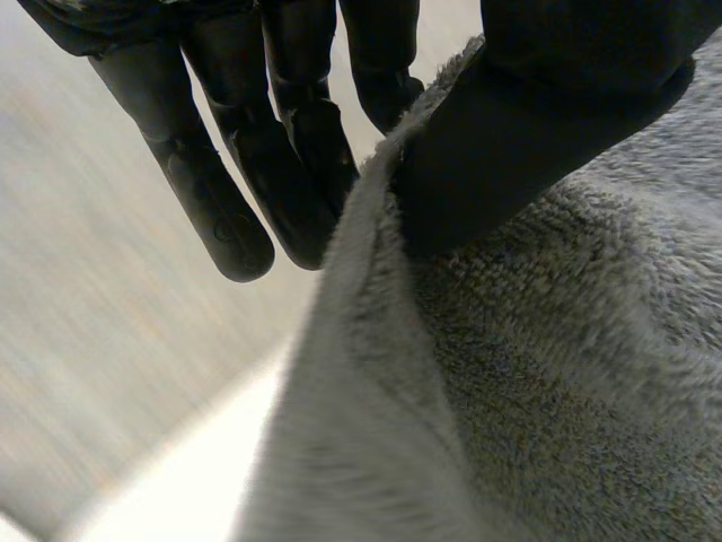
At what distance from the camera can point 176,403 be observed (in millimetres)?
564

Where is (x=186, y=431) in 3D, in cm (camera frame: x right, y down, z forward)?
(-22.7, 20.4, 57.1)

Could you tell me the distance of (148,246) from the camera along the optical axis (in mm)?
536

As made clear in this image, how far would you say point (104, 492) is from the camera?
1.806 feet

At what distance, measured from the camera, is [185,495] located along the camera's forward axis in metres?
0.500

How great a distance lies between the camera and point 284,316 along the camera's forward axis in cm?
59.3

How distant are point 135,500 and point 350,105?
582mm

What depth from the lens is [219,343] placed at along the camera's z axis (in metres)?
0.572

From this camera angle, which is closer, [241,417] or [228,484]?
[228,484]

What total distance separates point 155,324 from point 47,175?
207mm

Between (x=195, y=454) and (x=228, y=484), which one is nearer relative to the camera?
(x=228, y=484)

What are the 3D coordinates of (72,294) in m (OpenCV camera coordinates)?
(-0.341, 0.023, 0.517)

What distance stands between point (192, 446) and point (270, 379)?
0.129m

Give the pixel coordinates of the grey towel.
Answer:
[542,395]

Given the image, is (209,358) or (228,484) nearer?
(228,484)

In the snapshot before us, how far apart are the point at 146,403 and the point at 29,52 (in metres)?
0.422

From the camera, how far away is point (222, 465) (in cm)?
50.7

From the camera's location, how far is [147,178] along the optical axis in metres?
0.528
